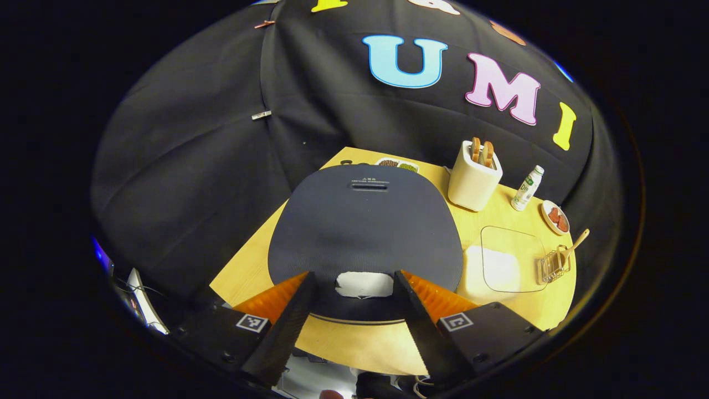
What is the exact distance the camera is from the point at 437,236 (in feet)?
0.640

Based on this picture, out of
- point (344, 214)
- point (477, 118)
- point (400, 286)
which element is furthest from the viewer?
point (477, 118)

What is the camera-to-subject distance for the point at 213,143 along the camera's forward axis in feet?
1.713

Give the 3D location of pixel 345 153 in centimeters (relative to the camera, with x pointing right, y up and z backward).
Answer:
(-3.9, 24.3, -75.3)

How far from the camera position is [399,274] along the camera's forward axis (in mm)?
144

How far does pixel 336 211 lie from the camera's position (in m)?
0.225

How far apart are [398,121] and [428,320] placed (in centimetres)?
77.2

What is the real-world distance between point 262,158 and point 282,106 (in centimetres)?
32.3

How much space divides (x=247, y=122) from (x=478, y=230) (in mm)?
1027

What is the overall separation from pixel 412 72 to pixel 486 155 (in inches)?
18.08

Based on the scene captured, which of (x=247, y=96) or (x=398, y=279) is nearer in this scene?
(x=398, y=279)

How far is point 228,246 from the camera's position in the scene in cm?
71.1

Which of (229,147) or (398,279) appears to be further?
(229,147)

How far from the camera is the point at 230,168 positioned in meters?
0.642

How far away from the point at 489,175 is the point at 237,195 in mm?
996

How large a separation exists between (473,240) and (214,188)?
0.968 metres

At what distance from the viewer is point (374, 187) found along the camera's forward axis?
0.838ft

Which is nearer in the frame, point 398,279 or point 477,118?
point 398,279

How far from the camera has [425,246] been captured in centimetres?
18.7

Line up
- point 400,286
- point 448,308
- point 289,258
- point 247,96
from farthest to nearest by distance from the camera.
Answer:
point 247,96, point 289,258, point 400,286, point 448,308

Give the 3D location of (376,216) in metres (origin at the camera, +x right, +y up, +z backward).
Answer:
(0.028, -0.020, -0.219)

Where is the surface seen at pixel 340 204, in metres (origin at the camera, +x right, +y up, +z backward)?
(-0.019, -0.003, -0.234)

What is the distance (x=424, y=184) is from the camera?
25.9 centimetres
